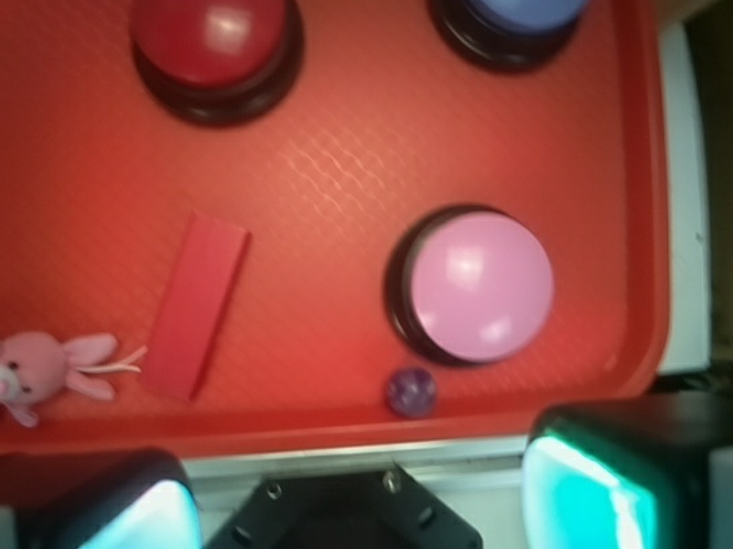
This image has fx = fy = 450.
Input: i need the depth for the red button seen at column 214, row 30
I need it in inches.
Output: About 7.4 inches
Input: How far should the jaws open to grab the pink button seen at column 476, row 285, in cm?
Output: About 7.2 centimetres
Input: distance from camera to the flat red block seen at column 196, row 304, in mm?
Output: About 216 millimetres
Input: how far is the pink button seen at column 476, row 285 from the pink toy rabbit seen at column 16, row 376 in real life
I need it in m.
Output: About 0.218 metres
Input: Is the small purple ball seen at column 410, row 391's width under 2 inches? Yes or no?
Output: Yes
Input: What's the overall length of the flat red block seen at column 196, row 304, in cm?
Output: About 9.1 centimetres
